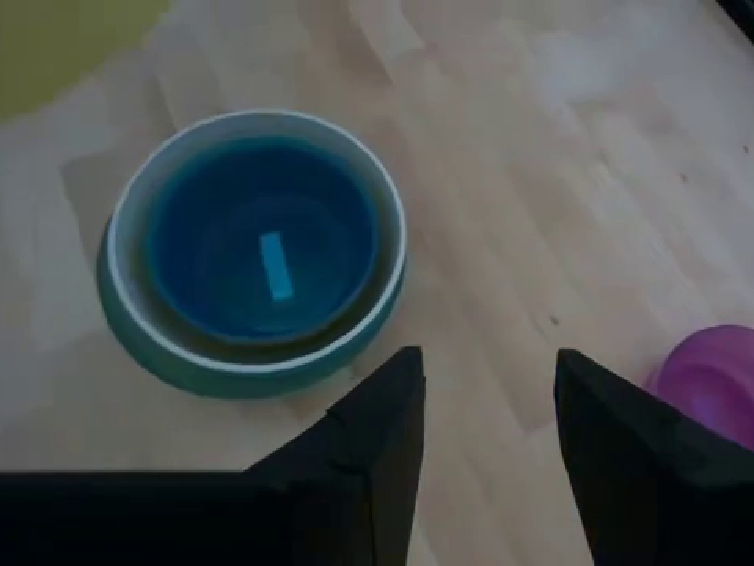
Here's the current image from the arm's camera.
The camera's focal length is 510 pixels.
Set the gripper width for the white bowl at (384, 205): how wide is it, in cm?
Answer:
About 15.8 cm, judging by the image.
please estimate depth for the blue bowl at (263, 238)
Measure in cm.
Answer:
Close to 31.1 cm.
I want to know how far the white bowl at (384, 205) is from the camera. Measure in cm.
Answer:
Depth: 28.8 cm.
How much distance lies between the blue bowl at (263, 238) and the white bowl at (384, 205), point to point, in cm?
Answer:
~8.2 cm
